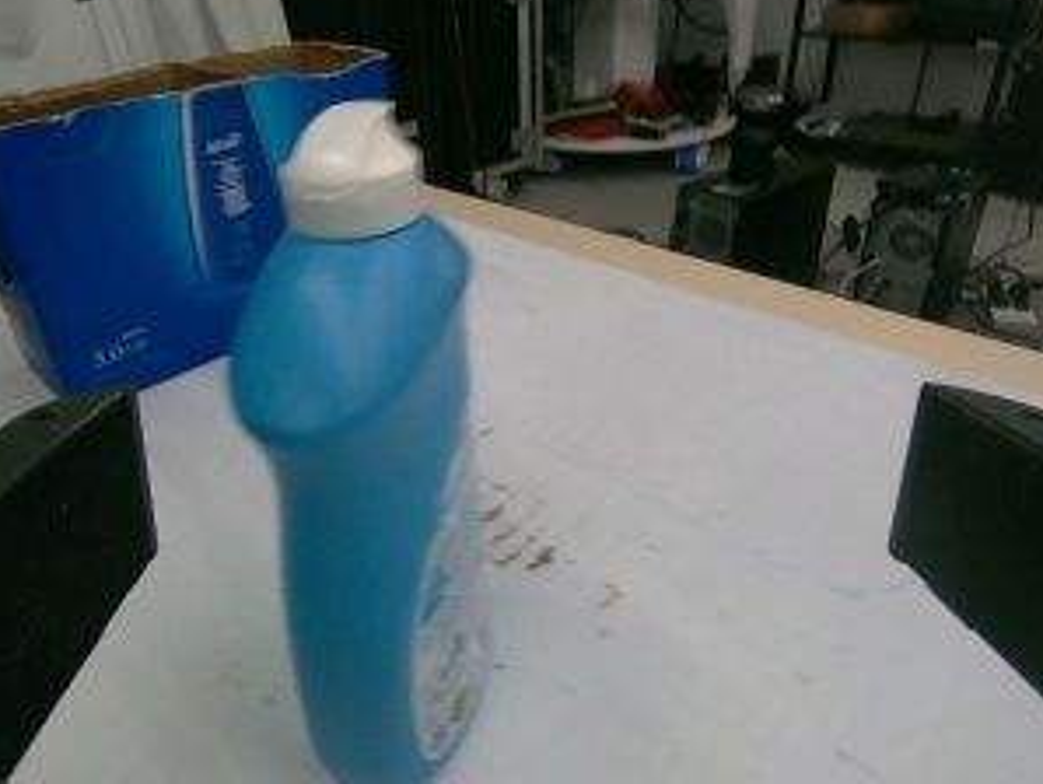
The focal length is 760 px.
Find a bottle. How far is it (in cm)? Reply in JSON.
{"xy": [351, 337], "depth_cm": 16.7}
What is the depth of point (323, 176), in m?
0.172
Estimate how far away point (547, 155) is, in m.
2.866
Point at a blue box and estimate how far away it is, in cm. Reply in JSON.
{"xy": [110, 169], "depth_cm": 40.2}
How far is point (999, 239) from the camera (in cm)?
211.8
